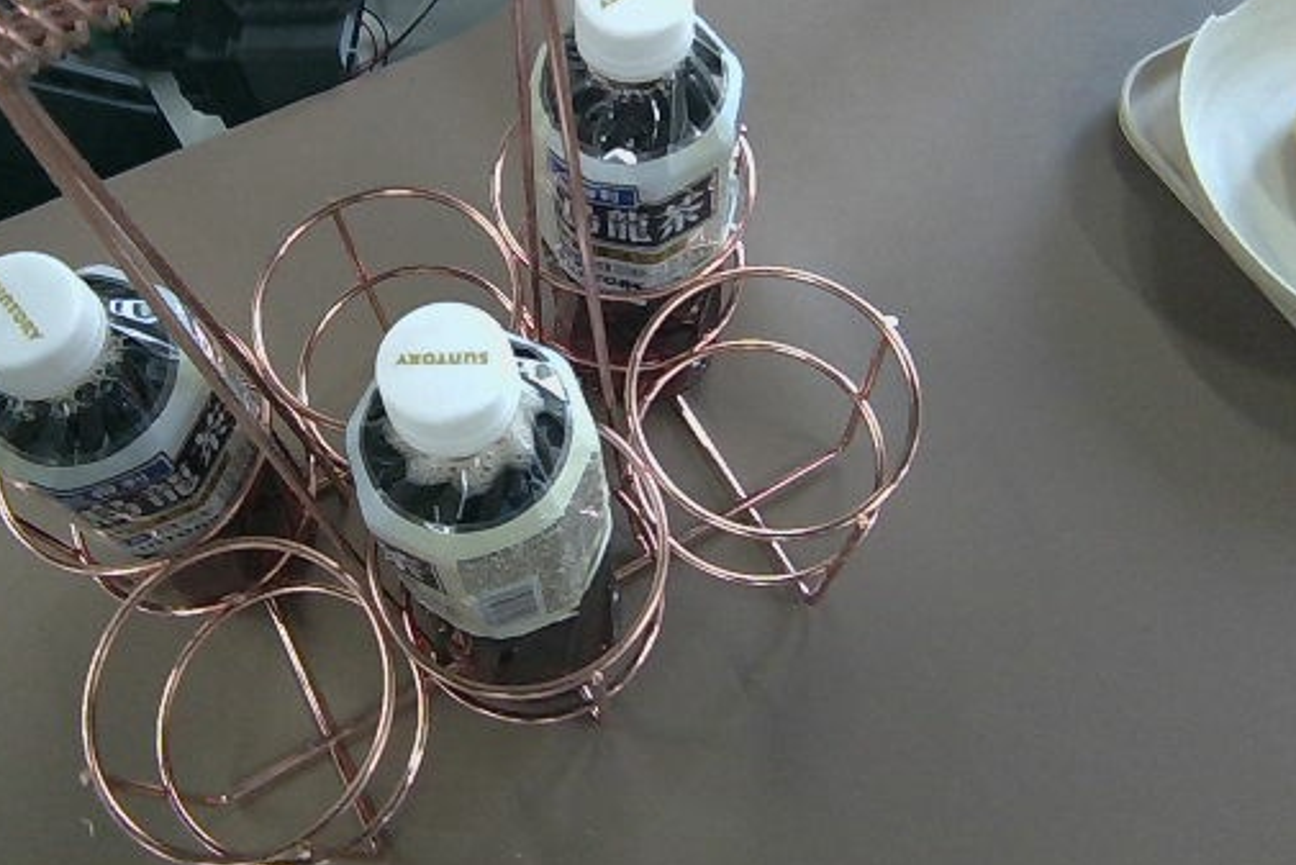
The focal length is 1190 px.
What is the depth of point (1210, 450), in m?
0.456
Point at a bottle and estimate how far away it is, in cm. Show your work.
Position in the image: (476, 458)
Edges: (365, 519), (605, 466)
Size in pixels = √((605 − 365)² + (519 − 466)²) = 246 px
Actual size ≈ 6.0 cm
Distance from the camera = focal length × actual size / size in pixels = 1190 × 6.0 / 246 = 29.0 cm
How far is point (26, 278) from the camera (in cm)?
27.1
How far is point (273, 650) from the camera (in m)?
0.445
